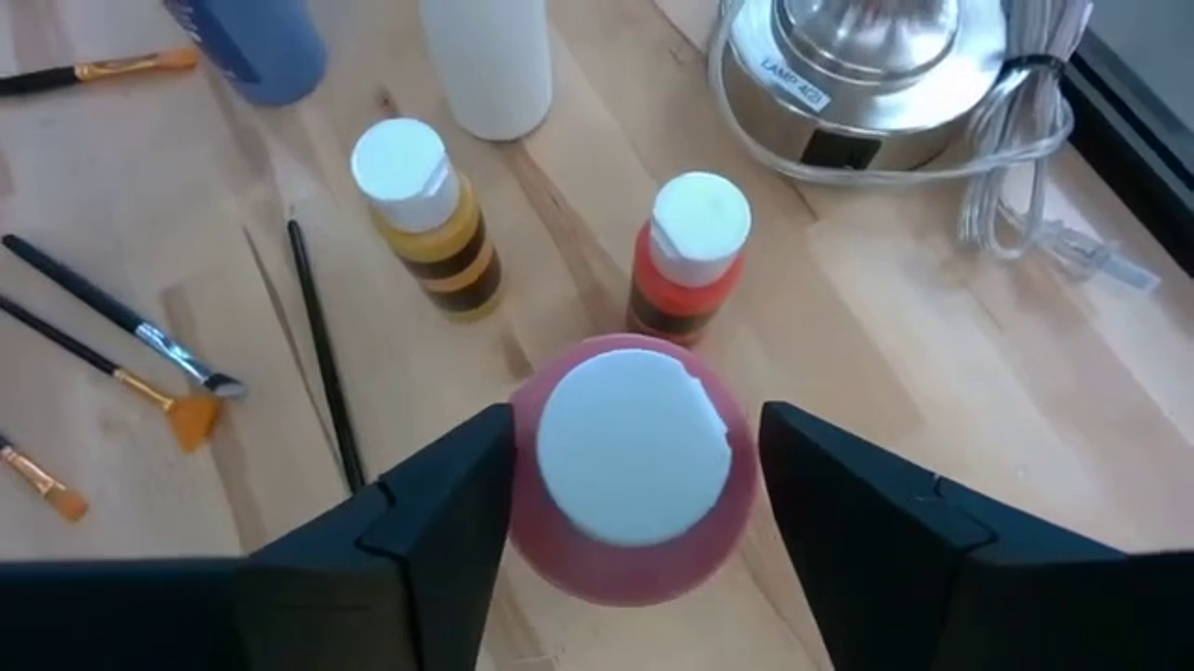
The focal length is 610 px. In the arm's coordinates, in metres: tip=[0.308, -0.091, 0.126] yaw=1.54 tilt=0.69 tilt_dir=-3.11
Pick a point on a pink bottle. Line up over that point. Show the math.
Pink bottle: pixel (631, 466)
Where the gripper would land: (652, 434)
Error right in the image ≈ -0.004 m
Error up in the image ≈ -0.007 m
Image right, in the arm's axes = (cos(yaw), sin(yaw)) = (cos(1.54), sin(1.54)) = (0.031, 1.000)
Image up, in the arm's axes = (-sin(yaw), cos(yaw)) = (-1.000, 0.031)
Move = error right × image right + error up × image up = -0.004 × (0.031, 1.000) + (-0.007) × (-1.000, 0.031) = (0.007, -0.004) m
Goal = tip + move = (0.308, -0.091) + (0.007, -0.004) = (0.315, -0.095) m
Length of the move = √(0.007² + (-0.004)²) = 0.008 m
Lined up before the move (within 0.02 m)? 0.008 < 0.02, so yes
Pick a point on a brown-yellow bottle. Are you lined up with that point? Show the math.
Brown-yellow bottle: pixel (426, 209)
Where the gripper would land: (652, 434)
Error right in the image ≈ -0.061 m
Error up in the image ≈ 0.072 m
Image right, in the arm's axes = (cos(yaw), sin(yaw)) = (cos(1.54), sin(1.54)) = (0.031, 1.000)
Image up, in the arm's axes = (-sin(yaw), cos(yaw)) = (-1.000, 0.031)
Move = error right × image right + error up × image up = -0.061 × (0.031, 1.000) + 0.072 × (-1.000, 0.031) = (-0.074, -0.059) m
Goal = tip + move = (0.308, -0.091) + (-0.074, -0.059) = (0.234, -0.150) m
Length of the move = √((-0.074)² + (-0.059)²) = 0.095 m
Lined up (within 0.02 m)? 0.095 ≥ 0.02, so no
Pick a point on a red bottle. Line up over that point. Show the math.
Red bottle: pixel (691, 252)
Where the gripper would land: (652, 434)
Error right in the image ≈ 0.013 m
Error up in the image ≈ 0.053 m
Image right, in the arm's axes = (cos(yaw), sin(yaw)) = (cos(1.54), sin(1.54)) = (0.031, 1.000)
Image up, in the arm's axes = (-sin(yaw), cos(yaw)) = (-1.000, 0.031)
Move = error right × image right + error up × image up = 0.013 × (0.031, 1.000) + 0.053 × (-1.000, 0.031) = (-0.053, 0.015) m
Goal = tip + move = (0.308, -0.091) + (-0.053, 0.015) = (0.255, -0.076) m
Length of the move = √((-0.053)² + 0.015²) = 0.055 m
Lined up before the move (within 0.02 m)? 0.055 ≥ 0.02, so no
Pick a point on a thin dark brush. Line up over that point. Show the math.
Thin dark brush: pixel (321, 345)
Where the gripper would land: (652, 434)
Error right in the image ≈ -0.132 m
Error up in the image ≈ 0.058 m
Image right, in the arm's axes = (cos(yaw), sin(yaw)) = (cos(1.54), sin(1.54)) = (0.031, 1.000)
Image up, in the arm's axes = (-sin(yaw), cos(yaw)) = (-1.000, 0.031)
Move = error right × image right + error up × image up = -0.132 × (0.031, 1.000) + 0.058 × (-1.000, 0.031) = (-0.062, -0.130) m
Goal = tip + move = (0.308, -0.091) + (-0.062, -0.130) = (0.246, -0.221) m
Length of the move = √((-0.062)² + (-0.130)²) = 0.144 m
Lined up before the move (within 0.02 m)? 0.144 ≥ 0.02, so no
